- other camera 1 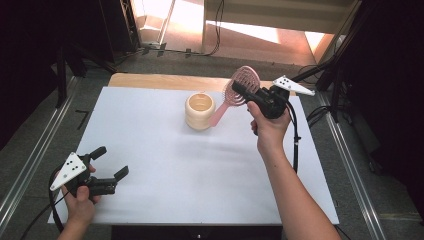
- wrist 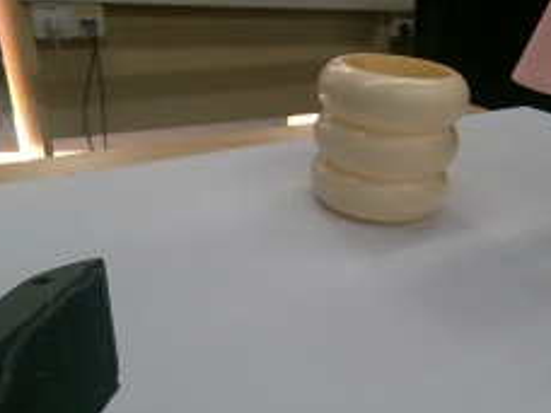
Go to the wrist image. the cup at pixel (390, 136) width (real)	98 millimeters
